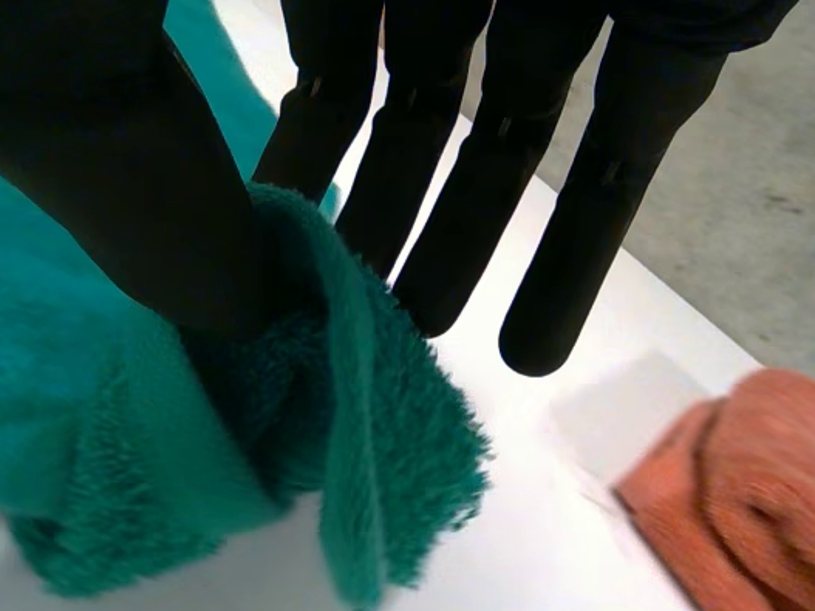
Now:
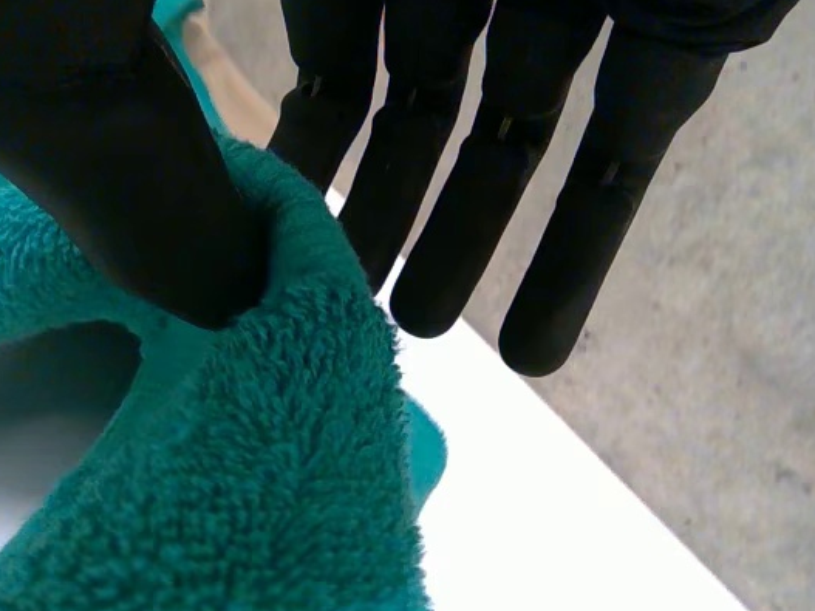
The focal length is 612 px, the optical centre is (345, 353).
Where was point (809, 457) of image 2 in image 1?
[801, 177]
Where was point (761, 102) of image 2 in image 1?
out of view
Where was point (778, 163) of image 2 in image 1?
out of view
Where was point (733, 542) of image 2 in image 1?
[723, 279]
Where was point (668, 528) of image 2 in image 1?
[659, 277]
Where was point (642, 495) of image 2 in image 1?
[632, 249]
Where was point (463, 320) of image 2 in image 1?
hidden
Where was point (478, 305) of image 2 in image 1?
hidden
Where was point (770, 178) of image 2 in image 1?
out of view
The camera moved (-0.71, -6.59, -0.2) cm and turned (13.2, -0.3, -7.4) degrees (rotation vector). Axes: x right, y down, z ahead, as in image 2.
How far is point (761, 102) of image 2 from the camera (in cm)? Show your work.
In image 1: out of view, so can't triangulate
Estimated depth ≈ 50.5 cm
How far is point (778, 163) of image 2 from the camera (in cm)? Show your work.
In image 1: out of view, so can't triangulate
Estimated depth ≈ 50.2 cm
